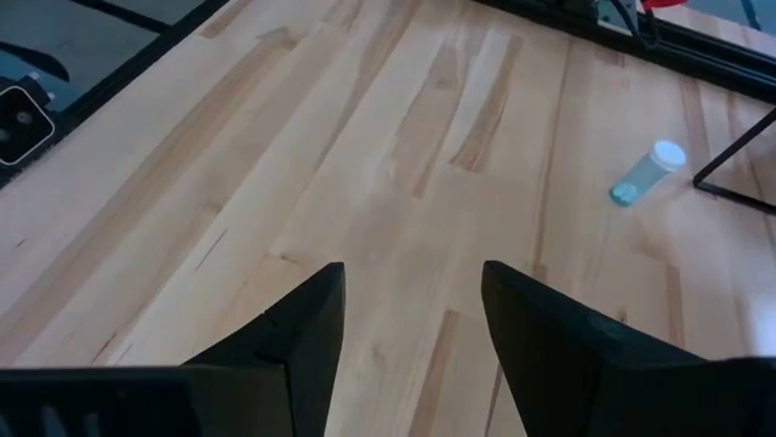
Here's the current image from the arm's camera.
Prompt: I need to line up with the white cap. How far sideways?
1: 21.0 cm right 2: 21.0 cm left
Response: 1

Prompt: how far forward along the gripper's axis is the white cap relative to the finger tips
1: 20.9 cm 2: 13.3 cm
Response: 1

